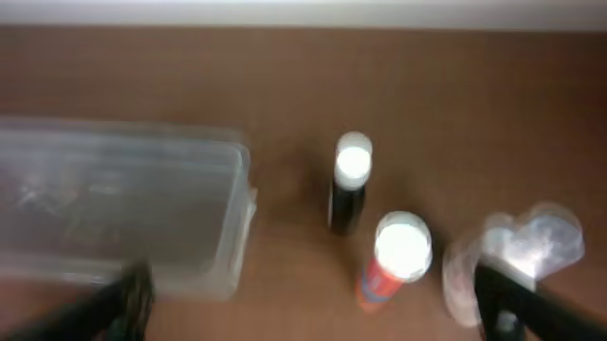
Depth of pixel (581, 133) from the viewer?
0.420 m.
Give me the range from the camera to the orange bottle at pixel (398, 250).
0.191 m.
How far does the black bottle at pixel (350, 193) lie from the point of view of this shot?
0.266 m.
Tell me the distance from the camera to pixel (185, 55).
0.541 m.
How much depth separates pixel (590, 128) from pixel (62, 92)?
0.069 m.
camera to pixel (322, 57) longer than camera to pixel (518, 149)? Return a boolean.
True
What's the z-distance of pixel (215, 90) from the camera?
0.485 m.
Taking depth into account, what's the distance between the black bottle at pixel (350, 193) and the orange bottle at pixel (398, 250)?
0.083 m.
